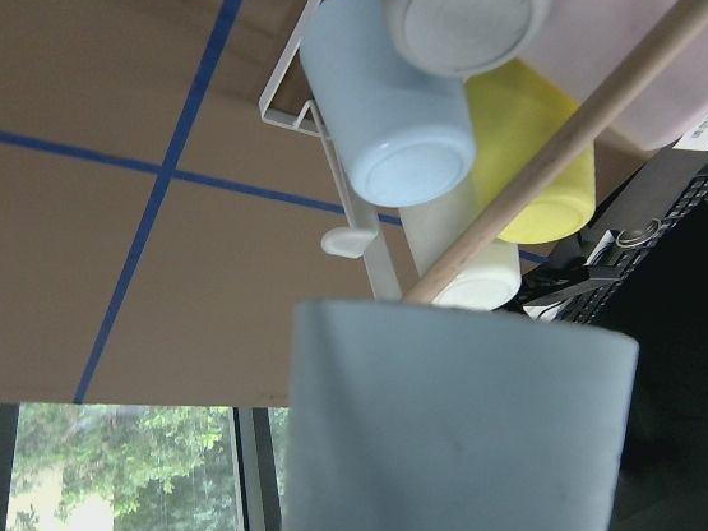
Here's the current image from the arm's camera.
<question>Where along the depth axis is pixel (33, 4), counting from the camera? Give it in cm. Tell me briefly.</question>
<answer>Somewhere near 32.3 centimeters.</answer>
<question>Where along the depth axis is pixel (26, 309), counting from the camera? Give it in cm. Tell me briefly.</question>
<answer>Somewhere near 53.4 centimeters.</answer>
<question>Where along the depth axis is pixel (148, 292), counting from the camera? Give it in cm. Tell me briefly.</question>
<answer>Somewhere near 55.0 centimeters.</answer>
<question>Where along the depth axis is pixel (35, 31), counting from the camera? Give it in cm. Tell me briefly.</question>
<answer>Somewhere near 33.4 centimeters.</answer>
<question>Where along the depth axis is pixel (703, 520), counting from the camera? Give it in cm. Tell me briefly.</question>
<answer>Somewhere near 55.8 centimeters.</answer>
